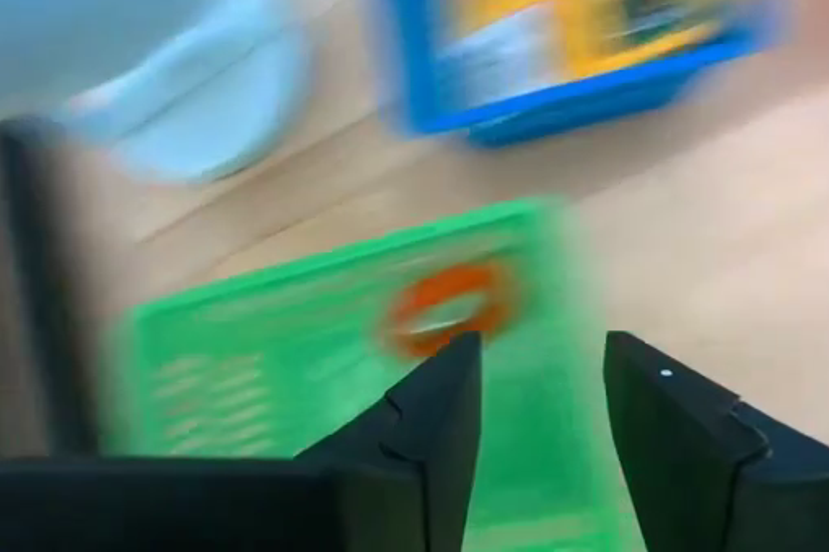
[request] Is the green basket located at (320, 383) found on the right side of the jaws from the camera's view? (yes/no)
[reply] no
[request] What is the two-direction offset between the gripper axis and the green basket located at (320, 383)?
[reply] left: 83 millimeters, down: 66 millimeters
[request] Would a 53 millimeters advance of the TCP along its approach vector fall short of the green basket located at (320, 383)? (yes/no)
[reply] yes
